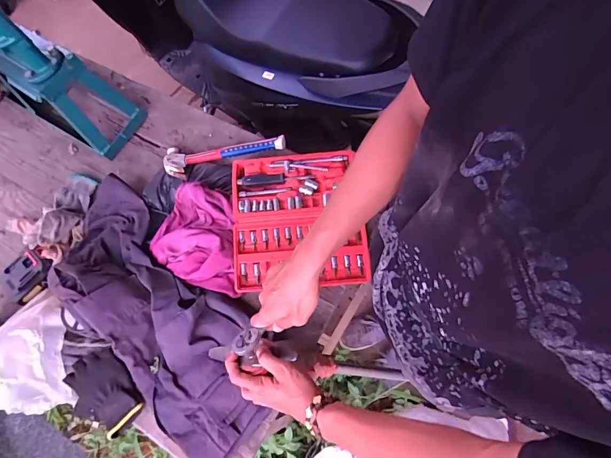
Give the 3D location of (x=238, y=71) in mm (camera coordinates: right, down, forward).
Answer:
(-182, -427, 1040)

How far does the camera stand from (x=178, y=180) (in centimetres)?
76.8

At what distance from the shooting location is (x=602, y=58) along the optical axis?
18.1 cm

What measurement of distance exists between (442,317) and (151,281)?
0.494 m

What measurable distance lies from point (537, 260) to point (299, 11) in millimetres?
879

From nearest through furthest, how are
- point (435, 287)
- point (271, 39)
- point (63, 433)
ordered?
point (435, 287)
point (271, 39)
point (63, 433)

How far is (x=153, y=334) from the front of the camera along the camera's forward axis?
26.57 inches

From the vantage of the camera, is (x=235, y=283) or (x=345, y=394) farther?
(x=345, y=394)

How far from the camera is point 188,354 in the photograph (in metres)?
0.658

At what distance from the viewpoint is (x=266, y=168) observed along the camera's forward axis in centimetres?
74.3

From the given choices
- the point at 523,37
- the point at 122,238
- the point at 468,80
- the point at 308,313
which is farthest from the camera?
the point at 122,238

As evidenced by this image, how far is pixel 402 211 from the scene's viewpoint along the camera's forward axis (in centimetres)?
45.1

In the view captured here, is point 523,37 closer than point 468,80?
Yes

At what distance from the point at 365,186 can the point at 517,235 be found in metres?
0.224

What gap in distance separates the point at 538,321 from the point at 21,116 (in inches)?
44.04

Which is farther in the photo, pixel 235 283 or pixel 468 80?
pixel 235 283

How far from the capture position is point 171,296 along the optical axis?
0.657 metres

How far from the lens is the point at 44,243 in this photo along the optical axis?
0.742m

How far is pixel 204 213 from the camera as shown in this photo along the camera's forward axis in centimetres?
71.4

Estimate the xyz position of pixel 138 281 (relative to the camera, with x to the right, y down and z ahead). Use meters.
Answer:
(-0.297, 0.093, 0.681)

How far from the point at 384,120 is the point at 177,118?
0.591 metres

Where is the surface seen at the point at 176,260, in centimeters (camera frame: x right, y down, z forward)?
(-23.0, 5.7, 68.3)

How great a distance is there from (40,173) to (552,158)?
1004mm
